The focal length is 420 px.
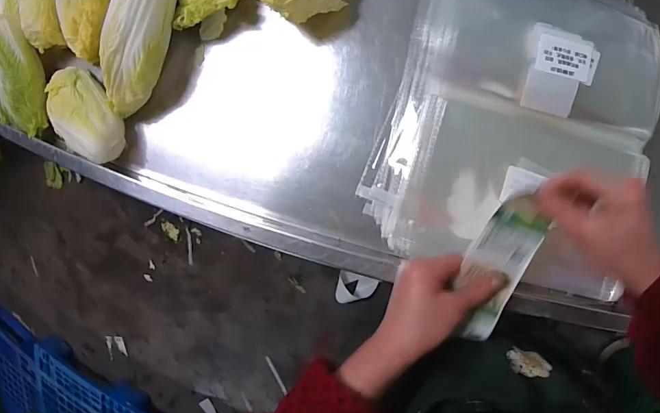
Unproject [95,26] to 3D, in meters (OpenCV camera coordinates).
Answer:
(-0.330, -0.222, 0.463)

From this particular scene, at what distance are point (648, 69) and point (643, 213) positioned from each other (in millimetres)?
226

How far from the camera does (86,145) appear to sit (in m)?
0.477

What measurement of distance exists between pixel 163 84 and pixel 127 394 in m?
1.349

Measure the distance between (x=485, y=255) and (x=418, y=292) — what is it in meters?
0.068

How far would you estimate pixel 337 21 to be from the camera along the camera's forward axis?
0.458 meters

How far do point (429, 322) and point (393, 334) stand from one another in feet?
0.106

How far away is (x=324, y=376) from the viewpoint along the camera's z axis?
1.099ft

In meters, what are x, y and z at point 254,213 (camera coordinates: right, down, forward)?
(-0.087, 0.009, 0.474)

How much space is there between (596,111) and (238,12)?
1.472 feet

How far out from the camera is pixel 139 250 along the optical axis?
137.1 cm

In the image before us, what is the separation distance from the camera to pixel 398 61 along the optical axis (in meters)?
0.446

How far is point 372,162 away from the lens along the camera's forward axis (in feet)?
1.487

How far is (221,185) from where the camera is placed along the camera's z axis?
1.610ft

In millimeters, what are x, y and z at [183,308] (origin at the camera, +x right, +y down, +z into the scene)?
(-517, 344, 1360)

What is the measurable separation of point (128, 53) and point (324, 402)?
1.329 feet

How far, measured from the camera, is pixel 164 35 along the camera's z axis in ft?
1.456

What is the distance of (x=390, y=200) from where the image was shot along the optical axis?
0.448 metres
